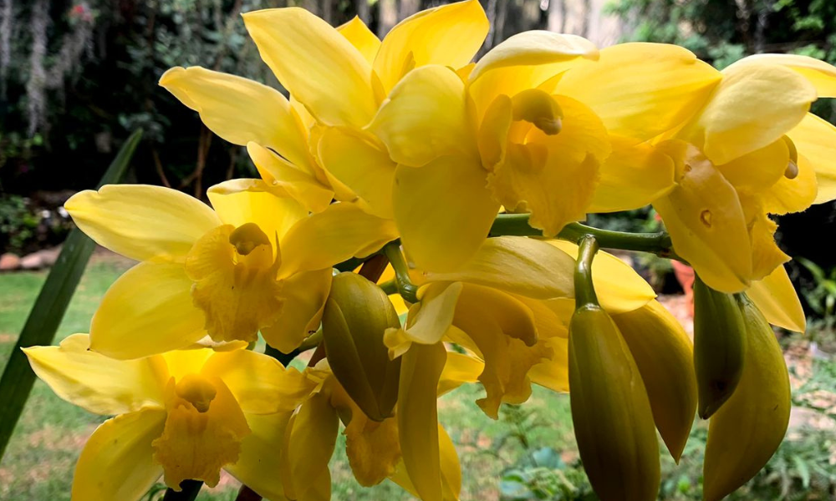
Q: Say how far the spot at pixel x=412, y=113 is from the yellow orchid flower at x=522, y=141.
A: 3.9 cm.
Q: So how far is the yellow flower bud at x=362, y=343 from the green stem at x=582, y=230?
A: 6.9 cm.
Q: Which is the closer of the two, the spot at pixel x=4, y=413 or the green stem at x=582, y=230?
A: The green stem at x=582, y=230.
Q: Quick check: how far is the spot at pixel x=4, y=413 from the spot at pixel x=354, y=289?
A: 18.5 cm.
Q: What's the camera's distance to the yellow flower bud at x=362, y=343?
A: 22.0 cm.
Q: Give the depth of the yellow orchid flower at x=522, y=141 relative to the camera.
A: 23.3 cm.
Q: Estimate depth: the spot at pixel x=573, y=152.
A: 22.0 cm.
